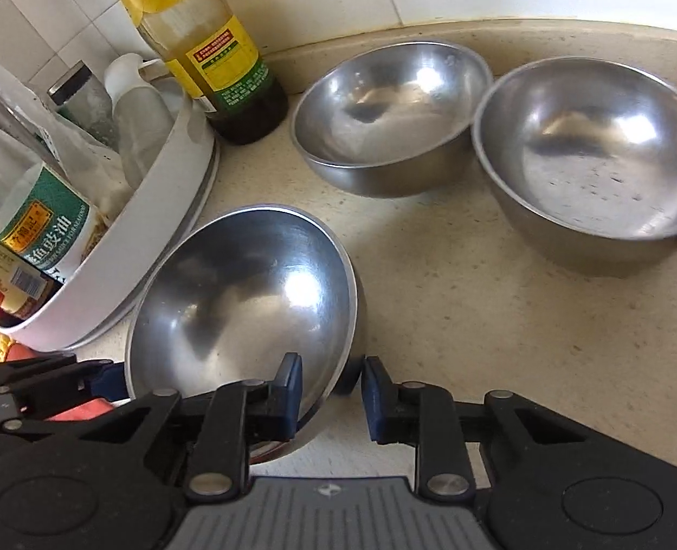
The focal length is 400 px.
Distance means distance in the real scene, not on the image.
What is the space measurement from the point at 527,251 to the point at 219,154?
265 mm

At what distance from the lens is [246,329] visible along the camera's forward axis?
0.593 feet

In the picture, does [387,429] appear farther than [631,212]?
No

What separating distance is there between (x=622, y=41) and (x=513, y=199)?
0.612ft

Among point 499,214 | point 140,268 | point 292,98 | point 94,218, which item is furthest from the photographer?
point 292,98

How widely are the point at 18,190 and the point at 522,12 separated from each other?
0.347 metres

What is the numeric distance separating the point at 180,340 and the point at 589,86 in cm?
23.0

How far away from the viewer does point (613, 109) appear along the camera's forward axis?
14.7 cm

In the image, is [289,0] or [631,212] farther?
[289,0]

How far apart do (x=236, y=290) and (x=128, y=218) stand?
0.116 meters

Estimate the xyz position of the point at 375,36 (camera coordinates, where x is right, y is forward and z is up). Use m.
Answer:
(0.029, 0.268, 0.181)

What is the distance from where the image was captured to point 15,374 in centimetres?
14.5

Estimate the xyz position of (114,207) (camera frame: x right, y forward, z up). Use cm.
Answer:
(-17.3, 27.4, 5.1)

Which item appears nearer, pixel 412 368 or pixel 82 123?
pixel 412 368

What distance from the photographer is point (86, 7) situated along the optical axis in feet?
1.019

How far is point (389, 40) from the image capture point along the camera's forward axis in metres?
0.262

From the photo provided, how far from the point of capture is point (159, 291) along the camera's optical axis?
6.90 inches

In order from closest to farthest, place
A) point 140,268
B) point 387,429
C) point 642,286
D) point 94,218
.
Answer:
1. point 387,429
2. point 642,286
3. point 94,218
4. point 140,268

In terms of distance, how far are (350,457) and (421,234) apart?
0.119 meters

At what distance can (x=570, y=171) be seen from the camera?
0.566ft

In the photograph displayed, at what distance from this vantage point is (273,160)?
0.302 m

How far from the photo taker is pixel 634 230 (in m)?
0.159

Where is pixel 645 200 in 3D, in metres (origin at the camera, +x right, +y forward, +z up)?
(0.153, 0.156, 0.036)
